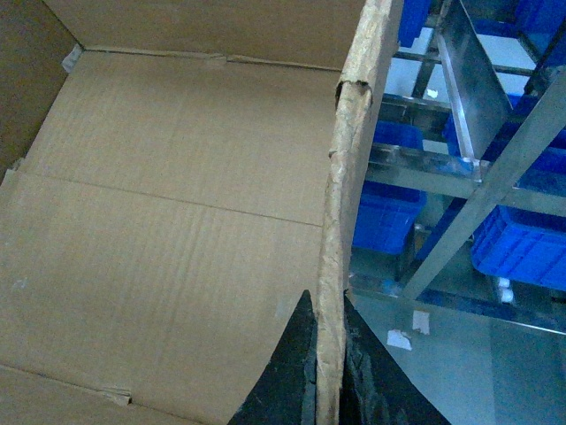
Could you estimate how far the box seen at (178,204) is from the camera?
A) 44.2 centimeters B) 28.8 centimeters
B
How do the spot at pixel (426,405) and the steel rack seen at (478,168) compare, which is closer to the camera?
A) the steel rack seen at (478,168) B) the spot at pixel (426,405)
B
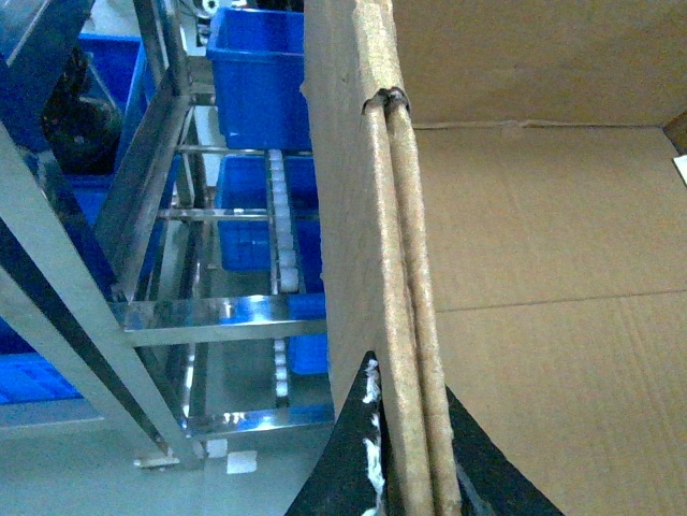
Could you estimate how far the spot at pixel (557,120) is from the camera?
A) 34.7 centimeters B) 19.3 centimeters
A
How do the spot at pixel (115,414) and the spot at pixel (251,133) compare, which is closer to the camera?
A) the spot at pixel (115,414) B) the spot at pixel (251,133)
A
